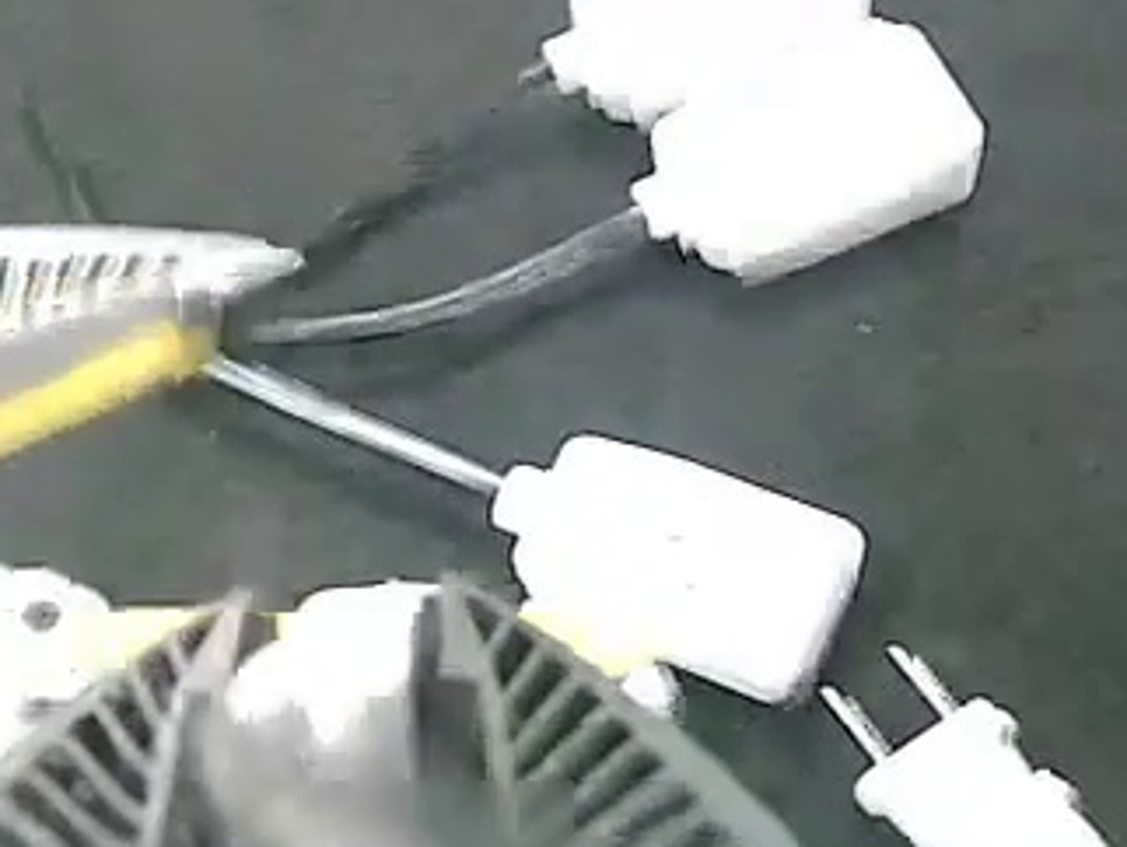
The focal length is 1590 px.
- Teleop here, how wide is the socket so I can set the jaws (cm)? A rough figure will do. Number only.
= 3
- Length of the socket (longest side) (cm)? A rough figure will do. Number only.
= 6
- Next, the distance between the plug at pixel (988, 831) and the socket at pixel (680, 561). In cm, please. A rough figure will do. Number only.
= 6
